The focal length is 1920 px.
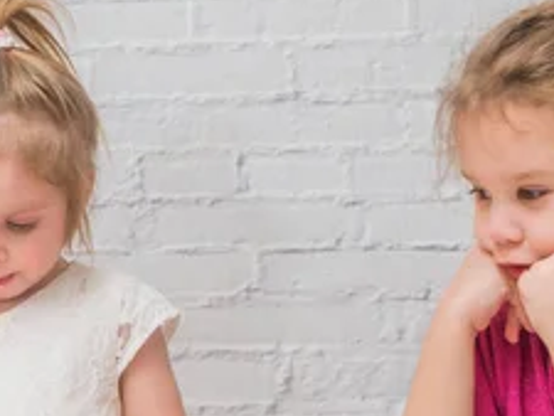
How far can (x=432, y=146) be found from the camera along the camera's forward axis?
9.36 ft

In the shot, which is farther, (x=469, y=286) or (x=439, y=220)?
(x=439, y=220)

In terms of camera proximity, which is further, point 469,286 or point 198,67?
point 198,67

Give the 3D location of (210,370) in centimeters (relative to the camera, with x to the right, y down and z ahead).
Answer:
(-10, 24, 288)

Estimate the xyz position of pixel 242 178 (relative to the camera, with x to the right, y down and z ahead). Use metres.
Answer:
(-0.05, -0.04, 2.88)

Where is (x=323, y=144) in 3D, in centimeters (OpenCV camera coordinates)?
(7, -10, 287)

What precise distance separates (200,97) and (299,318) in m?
0.36

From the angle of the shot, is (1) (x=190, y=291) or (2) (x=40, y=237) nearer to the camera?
(2) (x=40, y=237)

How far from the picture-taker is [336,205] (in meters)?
2.86

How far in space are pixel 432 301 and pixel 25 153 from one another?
0.84 m

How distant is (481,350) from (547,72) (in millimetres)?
339

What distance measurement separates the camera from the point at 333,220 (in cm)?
286

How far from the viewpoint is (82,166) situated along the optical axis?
7.44ft

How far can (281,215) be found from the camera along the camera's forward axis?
9.41 ft

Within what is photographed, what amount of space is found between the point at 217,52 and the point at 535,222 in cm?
100

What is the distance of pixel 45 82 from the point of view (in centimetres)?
227

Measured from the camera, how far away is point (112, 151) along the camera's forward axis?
2.90 m

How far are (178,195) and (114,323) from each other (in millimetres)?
600

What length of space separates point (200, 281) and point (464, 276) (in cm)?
90

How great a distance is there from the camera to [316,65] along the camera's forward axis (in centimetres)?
287

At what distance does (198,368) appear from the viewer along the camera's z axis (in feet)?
9.46
